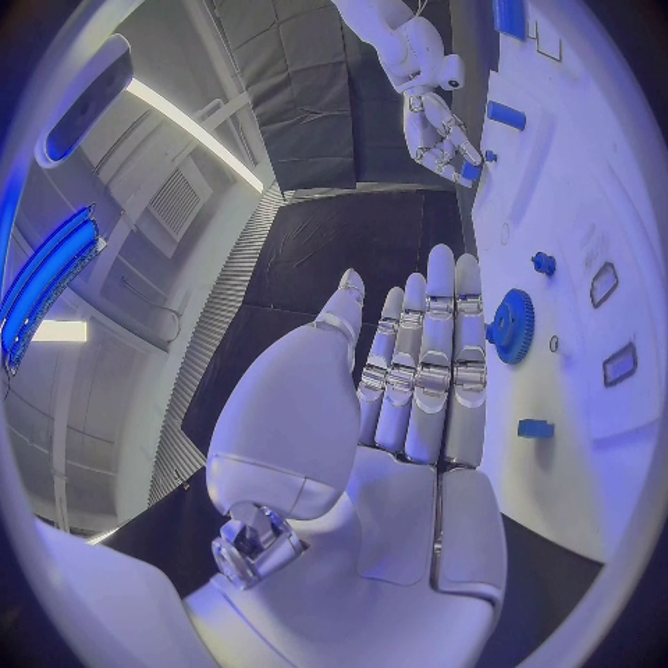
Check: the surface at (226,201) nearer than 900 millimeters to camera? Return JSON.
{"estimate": false}

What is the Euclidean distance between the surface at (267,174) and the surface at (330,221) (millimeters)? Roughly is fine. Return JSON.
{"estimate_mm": 1308}

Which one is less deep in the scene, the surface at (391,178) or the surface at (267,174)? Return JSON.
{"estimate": "surface at (391,178)"}

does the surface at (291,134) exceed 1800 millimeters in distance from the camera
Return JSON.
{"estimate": false}

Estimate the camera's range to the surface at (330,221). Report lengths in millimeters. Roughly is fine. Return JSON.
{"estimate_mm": 1077}

